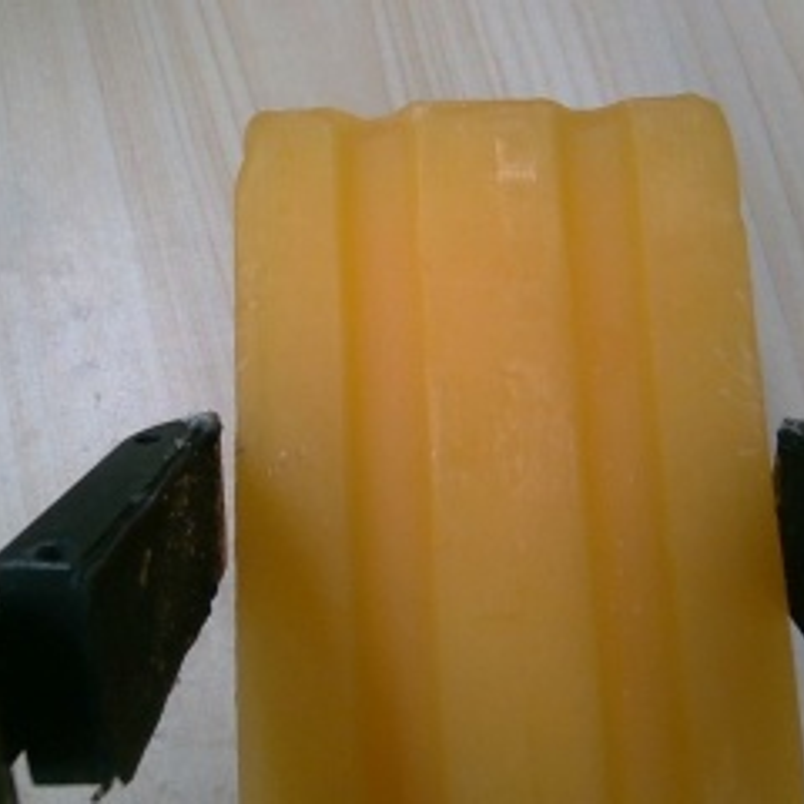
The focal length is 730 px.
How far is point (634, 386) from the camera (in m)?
0.08
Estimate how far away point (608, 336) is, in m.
0.08
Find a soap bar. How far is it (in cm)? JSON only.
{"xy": [514, 611], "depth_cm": 7.8}
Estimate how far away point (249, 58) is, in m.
0.20
